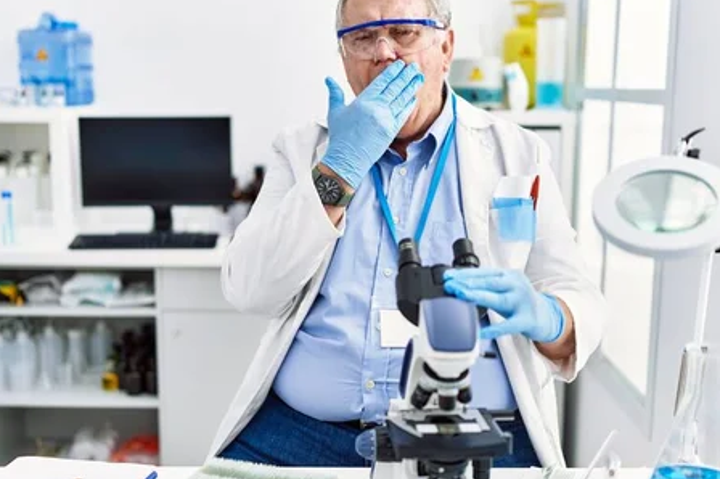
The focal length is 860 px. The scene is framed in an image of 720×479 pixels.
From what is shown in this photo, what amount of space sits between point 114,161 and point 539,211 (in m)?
1.84

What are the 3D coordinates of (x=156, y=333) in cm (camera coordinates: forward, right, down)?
(295, -70, 32)

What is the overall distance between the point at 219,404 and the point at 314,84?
1.24m

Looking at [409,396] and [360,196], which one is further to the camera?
[360,196]

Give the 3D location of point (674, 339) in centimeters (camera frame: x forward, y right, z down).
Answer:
(211, 77, 24)

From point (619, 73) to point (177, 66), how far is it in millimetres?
1618

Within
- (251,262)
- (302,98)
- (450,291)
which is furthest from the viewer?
(302,98)

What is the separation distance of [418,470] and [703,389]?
392mm

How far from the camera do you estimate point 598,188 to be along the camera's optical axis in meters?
1.04

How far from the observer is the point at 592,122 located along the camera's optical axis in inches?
115

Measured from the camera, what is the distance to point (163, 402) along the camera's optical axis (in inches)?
114

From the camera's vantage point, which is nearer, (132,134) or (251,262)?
(251,262)

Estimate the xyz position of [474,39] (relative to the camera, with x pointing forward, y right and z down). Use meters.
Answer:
(3.25, 0.43, -0.76)

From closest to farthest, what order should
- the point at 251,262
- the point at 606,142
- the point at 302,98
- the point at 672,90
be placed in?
the point at 251,262, the point at 672,90, the point at 606,142, the point at 302,98

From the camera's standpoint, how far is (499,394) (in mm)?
1665

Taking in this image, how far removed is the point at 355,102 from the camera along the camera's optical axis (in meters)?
1.61

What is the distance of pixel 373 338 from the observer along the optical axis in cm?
167

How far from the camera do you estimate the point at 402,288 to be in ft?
3.58

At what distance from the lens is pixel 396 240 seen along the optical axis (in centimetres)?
172

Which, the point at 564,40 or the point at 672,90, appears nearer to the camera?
the point at 672,90

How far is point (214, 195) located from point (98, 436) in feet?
3.34

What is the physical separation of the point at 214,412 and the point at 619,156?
1.55m

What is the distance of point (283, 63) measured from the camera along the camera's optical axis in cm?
324
